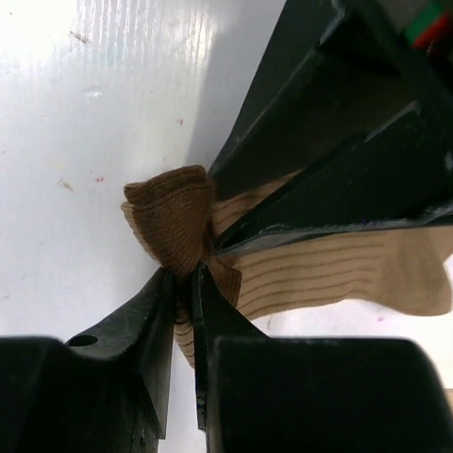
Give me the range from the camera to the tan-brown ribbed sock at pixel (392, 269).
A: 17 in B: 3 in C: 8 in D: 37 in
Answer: C: 8 in
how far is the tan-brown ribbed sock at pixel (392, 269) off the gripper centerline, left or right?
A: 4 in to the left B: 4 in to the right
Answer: B: 4 in to the right
